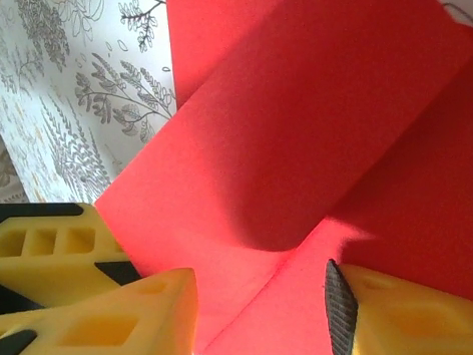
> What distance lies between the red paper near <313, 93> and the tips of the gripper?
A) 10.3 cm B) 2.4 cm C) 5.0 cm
C
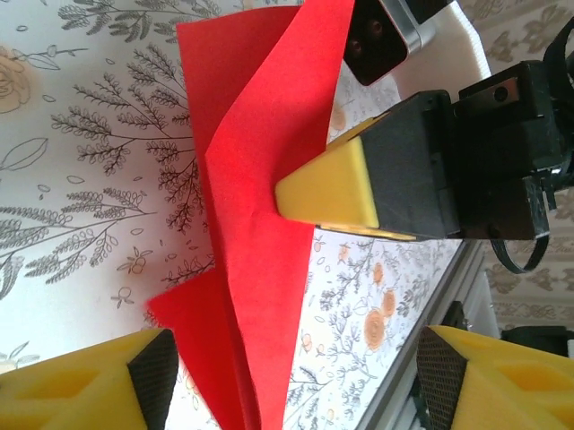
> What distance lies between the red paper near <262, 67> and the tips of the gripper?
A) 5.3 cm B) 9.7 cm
B
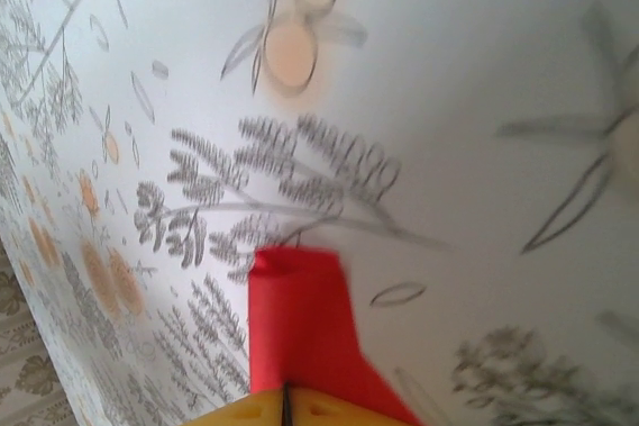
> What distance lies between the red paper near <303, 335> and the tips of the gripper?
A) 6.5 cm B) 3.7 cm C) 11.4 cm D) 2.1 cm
D
